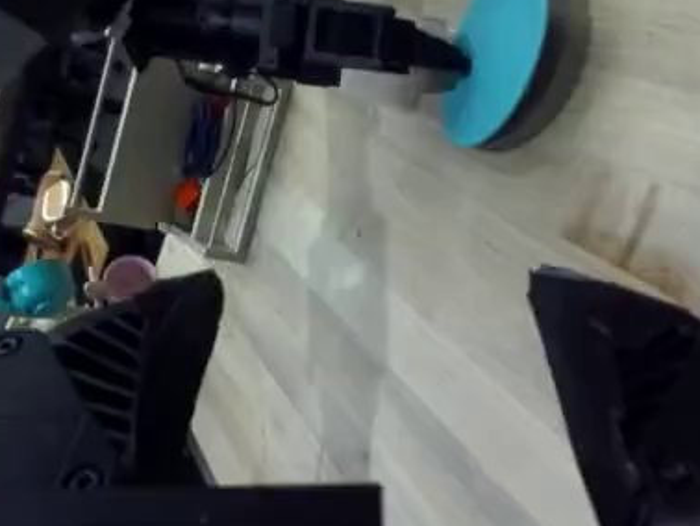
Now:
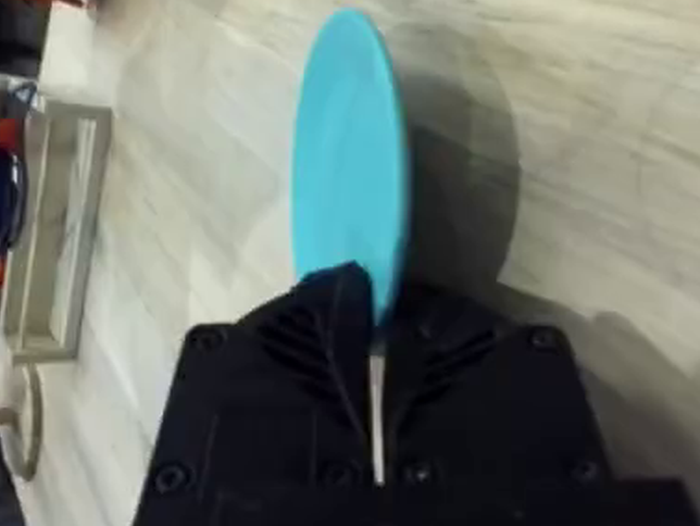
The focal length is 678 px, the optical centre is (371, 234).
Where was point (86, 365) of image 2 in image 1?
[253, 262]
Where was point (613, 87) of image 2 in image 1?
[639, 7]
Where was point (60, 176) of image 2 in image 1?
[248, 130]
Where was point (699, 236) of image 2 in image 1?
[677, 65]
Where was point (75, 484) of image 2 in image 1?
[234, 353]
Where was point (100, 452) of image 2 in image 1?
[264, 319]
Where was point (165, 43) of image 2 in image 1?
hidden
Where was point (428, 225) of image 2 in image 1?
[535, 96]
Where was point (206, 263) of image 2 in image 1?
[373, 161]
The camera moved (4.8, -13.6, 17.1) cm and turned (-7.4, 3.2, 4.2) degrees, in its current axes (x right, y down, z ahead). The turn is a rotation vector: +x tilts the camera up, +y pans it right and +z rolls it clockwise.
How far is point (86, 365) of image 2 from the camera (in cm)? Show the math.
Same point in image 1: (253, 262)
Lens distortion: small
Corrected for the turn = (253, 262) rotated by (7.4, -3.2, -4.2) degrees = (212, 184)
Parallax in y = 184 − 365 = -181 px
Pixels from centre = 184 − 234 = -50 px
Depth = (focal length × move down − pixels from centre × move ahead) / parallax = (678 × (-13.6) − (-50) × 17.1) / (-181) = (-9220.8 − (-855)) / (-181) = -8365.8 / (-181) = 46.2 cm
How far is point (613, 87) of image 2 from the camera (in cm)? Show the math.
Same point in image 1: (639, 7)
Lens distortion: small
Corrected for the turn = (639, 7) rotated by (7.4, -3.2, -4.2) degrees = (588, -108)
Parallax in y = -108 − 87 = -195 px
Pixels from centre = -108 − 234 = -342 px
Depth = (focal length × move down − pixels from centre × move ahead) / parallax = (678 × (-13.6) − (-342) × 17.1) / (-195) = (-9220.8 − (-5848.2)) / (-195) = -3372.6 / (-195) = 17.3 cm
